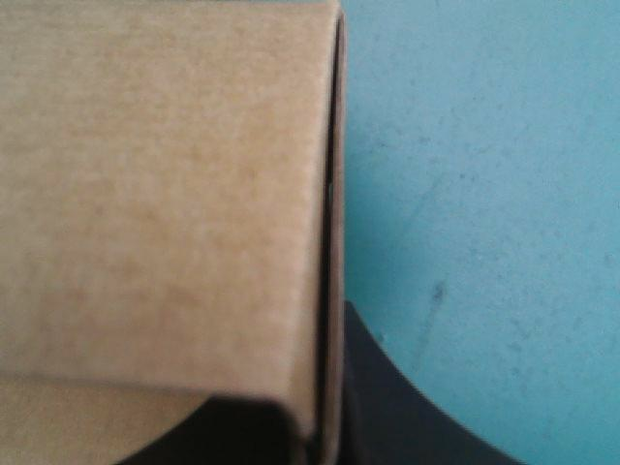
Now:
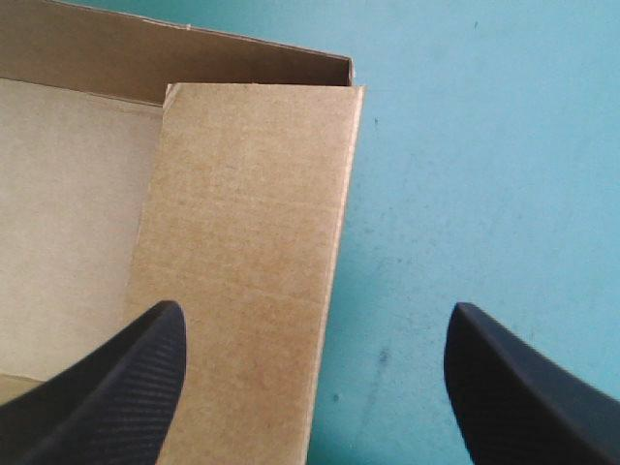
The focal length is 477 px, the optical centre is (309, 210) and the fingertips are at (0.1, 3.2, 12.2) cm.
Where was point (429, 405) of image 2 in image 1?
[494, 350]
